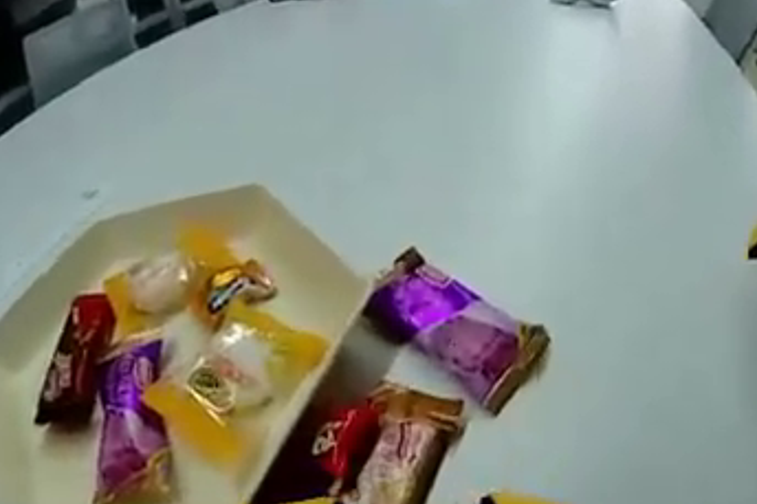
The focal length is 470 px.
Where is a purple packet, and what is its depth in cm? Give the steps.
Position in the image: (423, 307)
Edges: (387, 274), (527, 377)
Size in pixels = √((527 − 387)² + (377 − 274)²) = 174 px
Real size ≈ 7.7 cm
Distance from the camera = focal length × real size ÷ size in pixels = 470 × 7.7 ÷ 174 = 20.8 cm
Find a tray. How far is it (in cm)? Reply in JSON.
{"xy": [36, 469], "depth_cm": 15.5}
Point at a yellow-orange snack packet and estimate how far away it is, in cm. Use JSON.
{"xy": [256, 359], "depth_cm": 17.5}
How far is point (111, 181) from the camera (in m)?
0.353
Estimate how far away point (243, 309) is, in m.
0.201
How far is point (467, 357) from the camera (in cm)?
18.1
